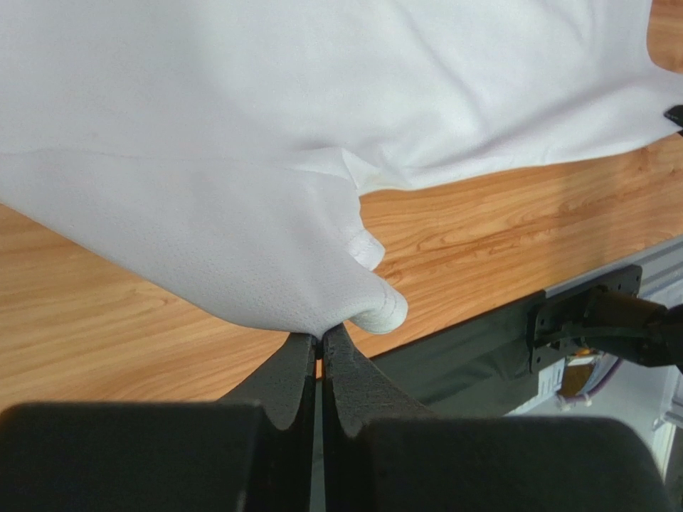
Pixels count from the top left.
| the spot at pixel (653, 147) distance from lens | 0.508 m |
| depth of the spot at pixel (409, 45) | 0.291 m |
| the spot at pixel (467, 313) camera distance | 0.389 m |
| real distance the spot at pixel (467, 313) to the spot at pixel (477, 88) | 0.176 m |
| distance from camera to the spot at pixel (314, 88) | 0.262 m |
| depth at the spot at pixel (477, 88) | 0.334 m |
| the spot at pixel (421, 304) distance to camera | 0.354 m |
